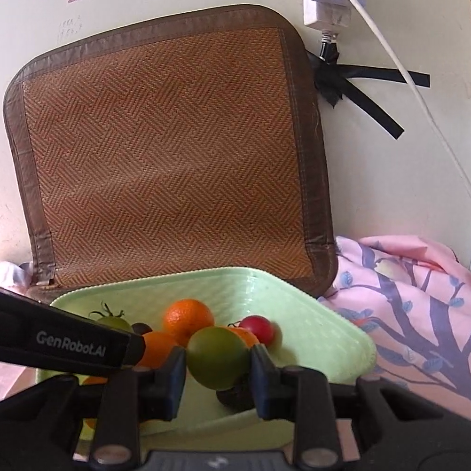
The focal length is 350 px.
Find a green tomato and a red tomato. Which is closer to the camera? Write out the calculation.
Green tomato: at (216, 352), depth ≈ 13.4 cm
Red tomato: at (261, 323), depth ≈ 24.8 cm
Depths: 13.4 < 24.8
Answer: green tomato
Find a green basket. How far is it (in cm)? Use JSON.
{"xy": [316, 338], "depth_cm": 21.6}
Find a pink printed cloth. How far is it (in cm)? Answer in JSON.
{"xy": [449, 342], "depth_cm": 25.0}
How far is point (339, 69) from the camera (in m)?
0.348
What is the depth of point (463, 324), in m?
0.258
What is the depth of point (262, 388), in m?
0.102
